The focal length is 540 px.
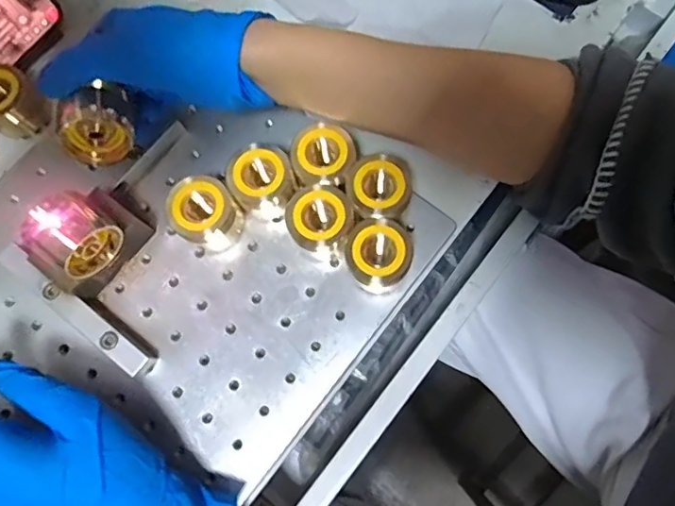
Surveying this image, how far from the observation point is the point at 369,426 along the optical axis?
0.391 m

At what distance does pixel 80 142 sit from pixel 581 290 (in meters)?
0.413

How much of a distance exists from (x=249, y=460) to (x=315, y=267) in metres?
0.125

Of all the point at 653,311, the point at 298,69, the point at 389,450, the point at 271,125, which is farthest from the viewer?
the point at 389,450

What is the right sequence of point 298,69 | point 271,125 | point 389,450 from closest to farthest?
point 298,69
point 271,125
point 389,450

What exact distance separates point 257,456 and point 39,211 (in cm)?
19.0

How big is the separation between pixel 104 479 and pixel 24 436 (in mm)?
44

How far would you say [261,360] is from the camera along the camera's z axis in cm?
34.5

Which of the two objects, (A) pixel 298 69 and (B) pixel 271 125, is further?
(B) pixel 271 125

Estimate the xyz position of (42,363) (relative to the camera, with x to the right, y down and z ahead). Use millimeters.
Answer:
(-186, 70, 354)

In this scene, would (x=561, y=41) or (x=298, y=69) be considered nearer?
(x=298, y=69)

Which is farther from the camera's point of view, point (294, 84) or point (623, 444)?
point (623, 444)

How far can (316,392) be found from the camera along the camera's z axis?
1.114 ft

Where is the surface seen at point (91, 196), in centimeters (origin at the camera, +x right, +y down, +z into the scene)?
(-15.2, -3.5, 34.5)

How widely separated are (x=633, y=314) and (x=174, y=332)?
400mm

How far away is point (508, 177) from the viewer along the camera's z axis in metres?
0.347

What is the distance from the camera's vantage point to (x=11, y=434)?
10.95 inches

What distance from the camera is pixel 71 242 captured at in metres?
0.317

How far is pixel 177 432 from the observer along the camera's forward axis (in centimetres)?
33.8

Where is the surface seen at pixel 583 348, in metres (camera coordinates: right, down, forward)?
(0.221, 0.086, 0.467)

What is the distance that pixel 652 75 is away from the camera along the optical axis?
0.938 feet

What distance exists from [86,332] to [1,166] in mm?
148

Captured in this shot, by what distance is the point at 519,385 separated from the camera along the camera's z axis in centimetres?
50.5
